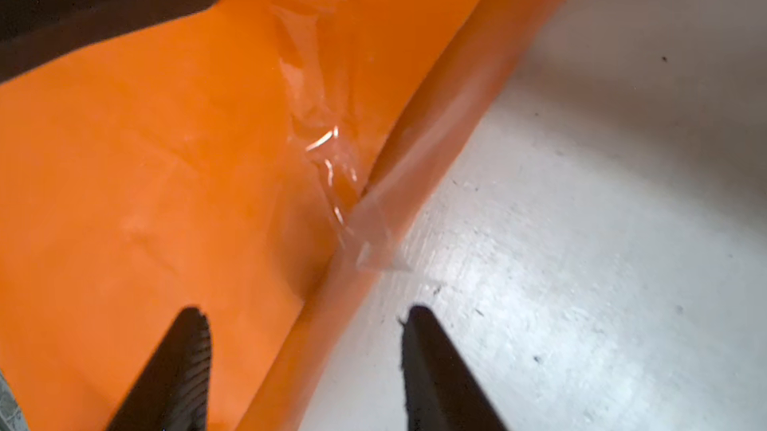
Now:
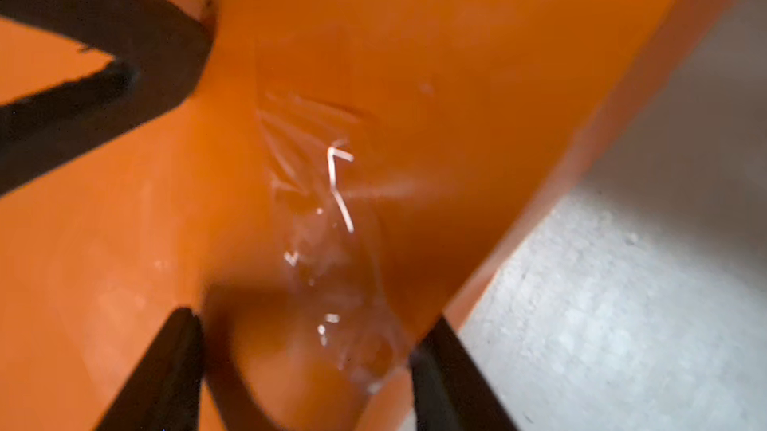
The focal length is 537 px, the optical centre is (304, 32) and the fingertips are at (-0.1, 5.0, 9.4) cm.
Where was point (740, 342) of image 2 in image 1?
[640, 227]
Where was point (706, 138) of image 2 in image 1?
[614, 64]
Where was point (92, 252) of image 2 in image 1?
[129, 139]
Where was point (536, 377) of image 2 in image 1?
[487, 273]
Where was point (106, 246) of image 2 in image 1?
[141, 132]
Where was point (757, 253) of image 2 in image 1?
[652, 153]
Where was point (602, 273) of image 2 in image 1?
[538, 181]
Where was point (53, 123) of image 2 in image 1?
out of view
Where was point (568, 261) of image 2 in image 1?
[511, 174]
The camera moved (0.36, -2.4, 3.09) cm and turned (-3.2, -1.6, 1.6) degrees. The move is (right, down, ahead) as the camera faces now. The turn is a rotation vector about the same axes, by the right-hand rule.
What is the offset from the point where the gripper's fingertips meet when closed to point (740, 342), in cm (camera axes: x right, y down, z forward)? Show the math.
Match in image 1: (640, 227)
Lens distortion: small
With the camera's turn undone = (640, 227) rotated by (3.2, 1.6, -1.6) degrees = (660, 187)
Parallax in y = 187 - 342 = -155 px
Pixels from centre = 187 - 32 = 155 px
Depth = (focal length * move down - pixels from centre * move ahead) / parallax = (537 * (-2.4) - 155 * 3.09) / (-155) = (-1288.8 - 478.95) / (-155) = -1767.75 / (-155) = 11.4 cm
Right of the camera ≈ 9.3 cm
Down from the camera ≈ 6.2 cm
From the fingertips = (right, down, depth) - fingertips = (9.3, 6.2, 11.4) - (-0.1, 5.0, 9.4) = (9.4, 1.2, 2.0) cm
Between the fingers? no
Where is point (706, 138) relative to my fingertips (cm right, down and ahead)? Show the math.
Match in image 1: (614, 64)
Lens distortion: small
With the camera's turn undone = (614, 64) rotated by (3.2, 1.6, -1.6) degrees = (634, 25)
Parallax in y = 25 - 138 = -113 px
Pixels from centre = 25 - 32 = -7 px
Depth = (focal length * move down - pixels from centre * move ahead) / parallax = (537 * (-2.4) - (-7) * 3.09) / (-113) = (-1288.8 - (-21.63)) / (-113) = -1267.17 / (-113) = 11.2 cm
Right of the camera = (x - centre x) * depth / focal length = (706 - 304) * 11.2 / 537 = 8.4 cm
Down from the camera = (y - centre y) * depth / focal length = (138 - 32) * 11.2 / 537 = 2.2 cm
From the fingertips = (right, down, depth) - fingertips = (8.4, 2.2, 11.2) - (-0.1, 5.0, 9.4) = (8.5, -2.8, 1.8) cm
Between the fingers? no
